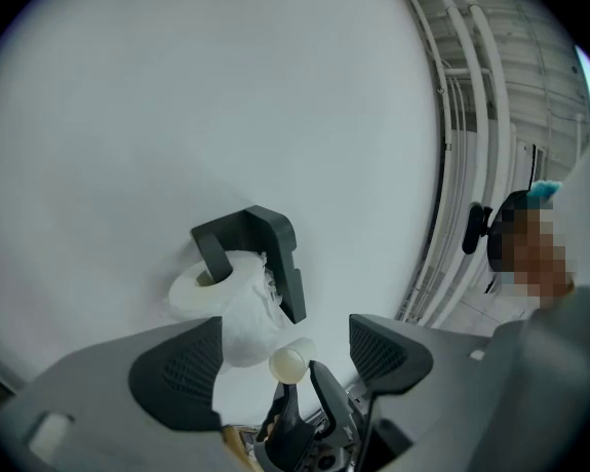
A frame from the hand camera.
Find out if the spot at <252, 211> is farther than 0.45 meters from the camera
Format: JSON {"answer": false}
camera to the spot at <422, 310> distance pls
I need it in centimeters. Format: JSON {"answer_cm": 151.5}
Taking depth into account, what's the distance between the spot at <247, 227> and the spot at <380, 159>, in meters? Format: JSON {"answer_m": 0.428}
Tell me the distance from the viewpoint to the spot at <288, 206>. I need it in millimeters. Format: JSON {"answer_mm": 271}
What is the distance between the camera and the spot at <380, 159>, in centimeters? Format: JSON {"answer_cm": 40.5}
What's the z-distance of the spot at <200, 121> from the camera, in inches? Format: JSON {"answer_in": 6.0}
